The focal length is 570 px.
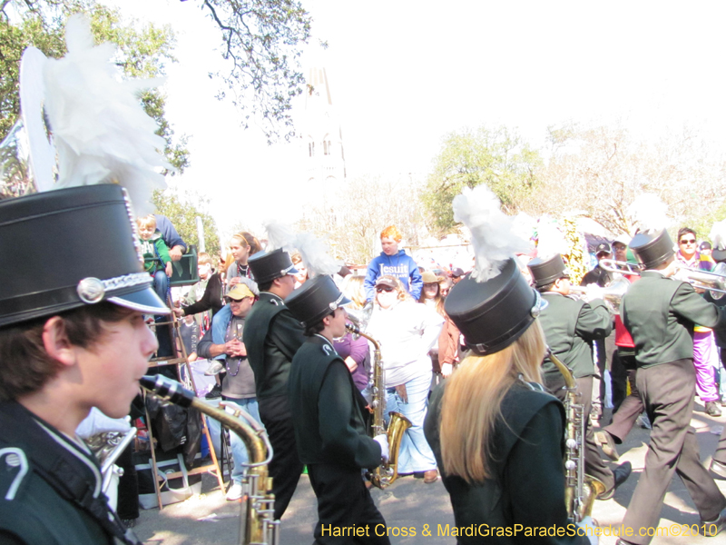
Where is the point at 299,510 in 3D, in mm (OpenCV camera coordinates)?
(-601, 2270, 5430)

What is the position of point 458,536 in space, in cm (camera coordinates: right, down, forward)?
(38, 104, 225)

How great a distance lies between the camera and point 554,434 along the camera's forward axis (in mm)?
2008

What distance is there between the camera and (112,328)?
4.33ft

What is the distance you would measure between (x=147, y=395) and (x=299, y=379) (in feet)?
8.99

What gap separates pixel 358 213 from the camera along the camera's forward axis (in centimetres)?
4238

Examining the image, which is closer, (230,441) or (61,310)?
(61,310)

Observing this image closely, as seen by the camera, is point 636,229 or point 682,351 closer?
point 682,351

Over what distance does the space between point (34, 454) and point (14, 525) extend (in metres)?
0.16

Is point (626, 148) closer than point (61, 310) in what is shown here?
No

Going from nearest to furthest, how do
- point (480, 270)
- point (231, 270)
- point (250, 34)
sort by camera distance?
1. point (480, 270)
2. point (231, 270)
3. point (250, 34)

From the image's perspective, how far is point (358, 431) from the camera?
11.1 feet

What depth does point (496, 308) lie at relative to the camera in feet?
7.34

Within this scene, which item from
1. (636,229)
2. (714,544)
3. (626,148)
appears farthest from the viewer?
(626,148)

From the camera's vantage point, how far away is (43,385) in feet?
4.05

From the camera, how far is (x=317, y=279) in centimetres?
377

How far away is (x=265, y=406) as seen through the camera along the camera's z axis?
14.4 feet

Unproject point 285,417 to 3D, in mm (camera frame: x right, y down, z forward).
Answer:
(-589, 1098, 4324)

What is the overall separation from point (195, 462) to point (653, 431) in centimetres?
469

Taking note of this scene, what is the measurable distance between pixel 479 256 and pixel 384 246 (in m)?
5.35

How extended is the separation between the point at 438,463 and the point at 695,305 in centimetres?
301

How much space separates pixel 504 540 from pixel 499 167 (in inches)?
1645

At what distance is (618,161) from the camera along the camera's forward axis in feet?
80.5
